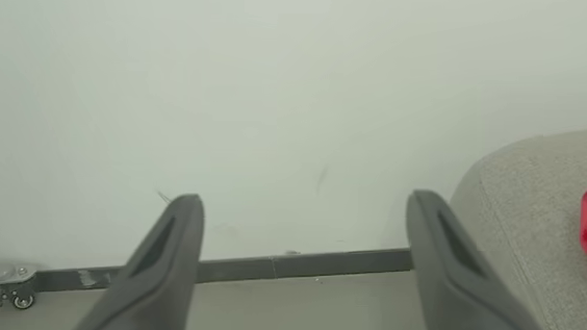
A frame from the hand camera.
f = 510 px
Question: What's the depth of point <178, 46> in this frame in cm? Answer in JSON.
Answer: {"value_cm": 79.1}

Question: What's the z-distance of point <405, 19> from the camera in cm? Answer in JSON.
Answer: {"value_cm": 74.0}

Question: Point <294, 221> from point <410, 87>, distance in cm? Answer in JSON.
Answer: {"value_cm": 29.8}

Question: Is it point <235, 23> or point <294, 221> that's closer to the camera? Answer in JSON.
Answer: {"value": "point <235, 23>"}

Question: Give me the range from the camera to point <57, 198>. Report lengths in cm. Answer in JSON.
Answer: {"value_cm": 93.5}

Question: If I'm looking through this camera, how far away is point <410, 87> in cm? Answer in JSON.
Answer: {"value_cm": 78.0}

